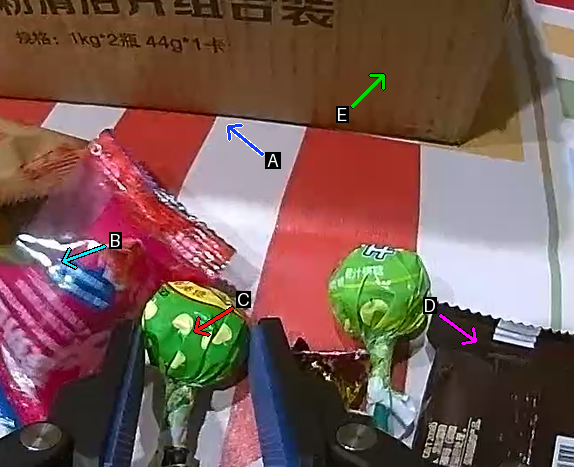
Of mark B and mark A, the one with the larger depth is mark A.
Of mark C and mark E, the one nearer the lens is mark C.
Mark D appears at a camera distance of 5 inches.
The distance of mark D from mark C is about 3 inches.
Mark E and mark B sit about 4 inches from each other.
